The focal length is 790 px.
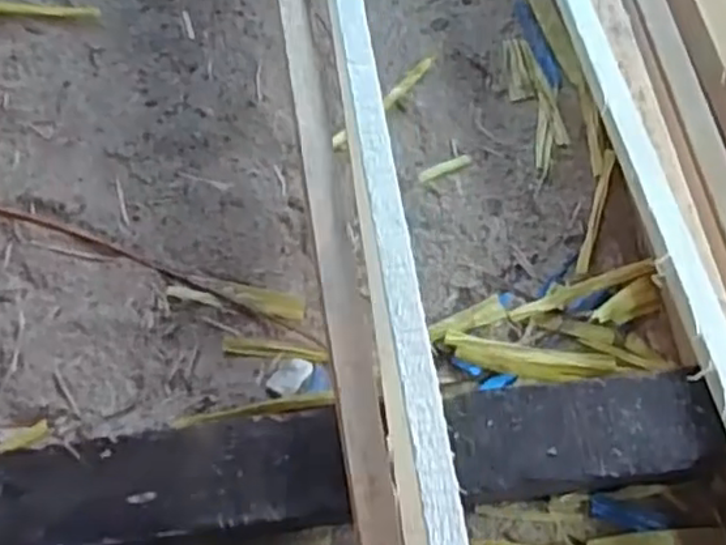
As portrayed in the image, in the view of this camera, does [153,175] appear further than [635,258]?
Yes

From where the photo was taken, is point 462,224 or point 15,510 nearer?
point 15,510

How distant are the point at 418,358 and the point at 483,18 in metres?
0.544

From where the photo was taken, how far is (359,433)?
0.655 metres

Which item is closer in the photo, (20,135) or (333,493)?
(333,493)

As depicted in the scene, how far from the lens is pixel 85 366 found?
0.822 metres

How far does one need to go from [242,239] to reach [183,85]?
236 millimetres

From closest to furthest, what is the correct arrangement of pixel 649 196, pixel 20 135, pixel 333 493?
pixel 333 493 < pixel 649 196 < pixel 20 135

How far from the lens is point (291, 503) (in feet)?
2.213

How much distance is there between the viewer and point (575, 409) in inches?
27.08

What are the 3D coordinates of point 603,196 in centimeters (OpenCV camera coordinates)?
(26.9, -8.5, 85.5)

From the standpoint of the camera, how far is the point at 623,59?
863 mm

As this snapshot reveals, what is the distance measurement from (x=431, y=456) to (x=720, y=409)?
0.886ft

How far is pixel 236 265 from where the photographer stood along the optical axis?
2.837 feet

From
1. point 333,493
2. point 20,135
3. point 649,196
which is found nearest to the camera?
point 333,493

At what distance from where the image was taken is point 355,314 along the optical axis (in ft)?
2.310

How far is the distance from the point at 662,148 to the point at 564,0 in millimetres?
207

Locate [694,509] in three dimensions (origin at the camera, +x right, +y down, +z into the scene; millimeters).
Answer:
(313, 222, 728)

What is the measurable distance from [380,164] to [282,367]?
233 mm

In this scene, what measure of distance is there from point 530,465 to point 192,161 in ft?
1.707

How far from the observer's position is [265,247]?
0.873m

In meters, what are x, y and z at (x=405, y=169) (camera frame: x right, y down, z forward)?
(0.050, -0.120, 0.901)

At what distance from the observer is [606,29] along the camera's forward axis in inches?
34.19
